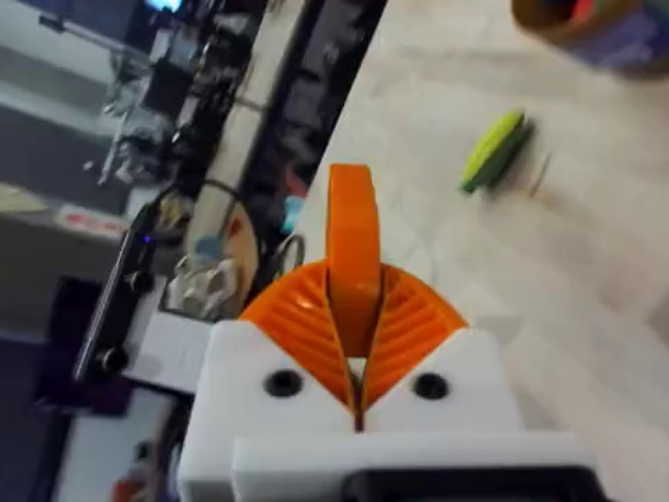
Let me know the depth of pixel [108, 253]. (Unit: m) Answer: 2.939 m
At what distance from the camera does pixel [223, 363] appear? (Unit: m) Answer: 0.145 m
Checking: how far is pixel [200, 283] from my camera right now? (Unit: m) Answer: 1.656 m
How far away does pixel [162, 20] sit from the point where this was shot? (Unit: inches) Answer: 188.0 in
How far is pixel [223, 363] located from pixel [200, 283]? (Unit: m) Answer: 1.566 m
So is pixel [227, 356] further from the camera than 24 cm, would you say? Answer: no
